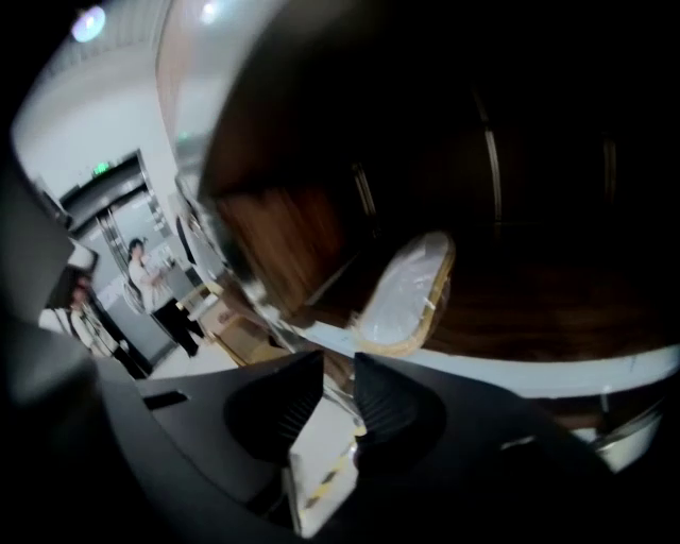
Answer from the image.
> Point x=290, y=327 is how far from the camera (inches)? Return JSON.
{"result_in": 9.8}
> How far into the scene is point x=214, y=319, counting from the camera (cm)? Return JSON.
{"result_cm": 68.3}
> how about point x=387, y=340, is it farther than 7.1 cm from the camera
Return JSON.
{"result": true}
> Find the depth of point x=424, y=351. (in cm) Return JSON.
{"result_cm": 13.3}
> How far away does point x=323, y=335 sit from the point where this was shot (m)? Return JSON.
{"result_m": 0.206}
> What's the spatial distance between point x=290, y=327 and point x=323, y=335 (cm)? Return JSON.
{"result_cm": 7.3}
